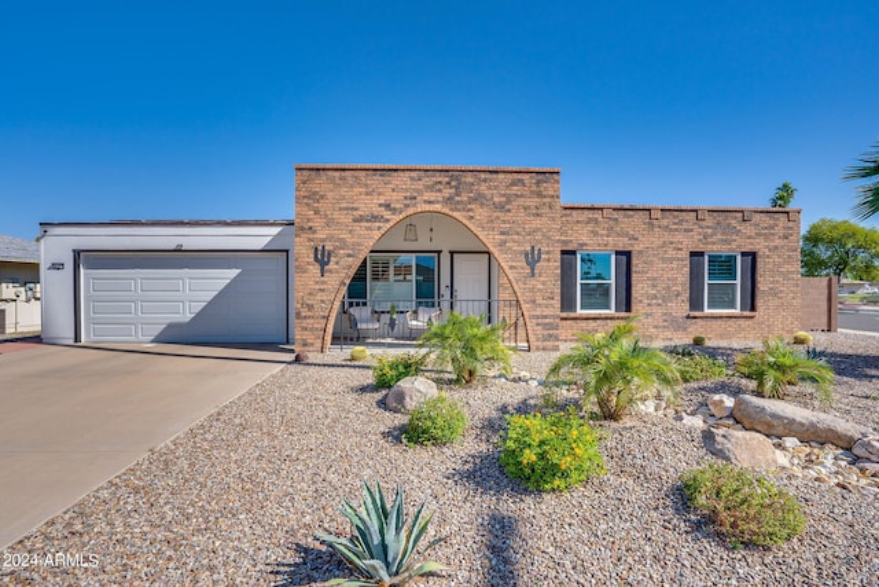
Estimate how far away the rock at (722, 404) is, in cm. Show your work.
Edge pixels: (707, 404), (734, 404)
Physical span: about 32.7 cm
Span in pixels = 734 - 707 = 27 px
Focal length: about 400 px
Depth = focal length * physical span / span in pixels = 400 * 32.7 / 27 = 484.4 cm
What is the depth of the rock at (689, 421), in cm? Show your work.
Edge pixels: (673, 418), (704, 423)
Physical span: about 36.5 cm
Span in pixels = sqrt((704 - 673)^2 + (423 - 418)^2) = 31 px
Depth = focal length * physical span / span in pixels = 400 * 36.5 / 31 = 471.0 cm
